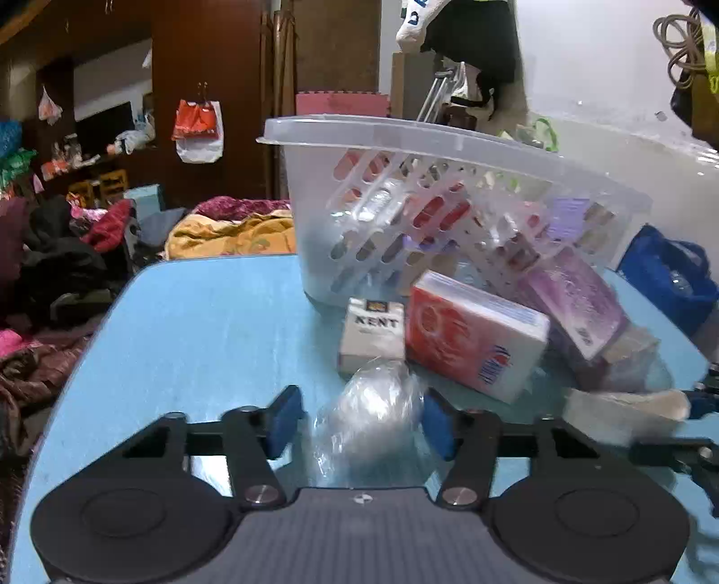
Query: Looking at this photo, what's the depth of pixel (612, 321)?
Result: ~5.6 inches
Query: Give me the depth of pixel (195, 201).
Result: ~81.3 inches
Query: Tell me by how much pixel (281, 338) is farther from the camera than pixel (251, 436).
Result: ~4.8 inches
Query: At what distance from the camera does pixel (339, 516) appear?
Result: ~2.0 inches
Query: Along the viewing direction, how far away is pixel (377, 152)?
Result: ~6.5 inches
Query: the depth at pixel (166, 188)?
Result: ~77.2 inches
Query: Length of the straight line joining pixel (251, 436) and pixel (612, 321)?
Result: ~7.0 inches
